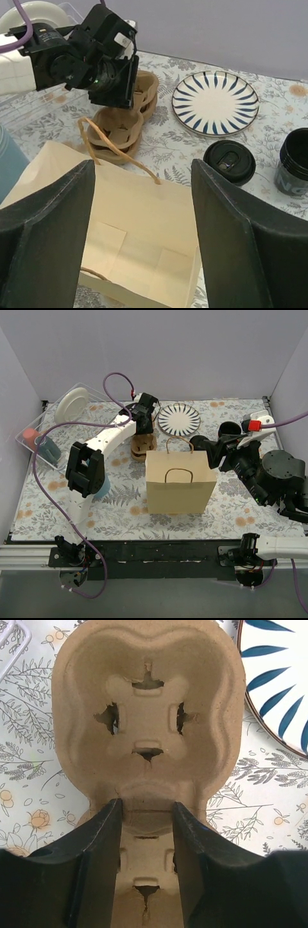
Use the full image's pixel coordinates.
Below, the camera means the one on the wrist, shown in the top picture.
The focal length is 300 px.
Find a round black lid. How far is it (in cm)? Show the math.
Pixel: (230, 162)
Edges: (212, 144), (251, 176)
Apparent span = sqrt((251 - 212)^2 + (176 - 144)^2) = 50 px
True span ≈ 8.4 cm
Distance from the camera = focal length * true span / apparent span = 300 * 8.4 / 50 = 50.4 cm
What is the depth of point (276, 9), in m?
0.66
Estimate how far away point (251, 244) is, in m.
0.07
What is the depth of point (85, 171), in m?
0.13
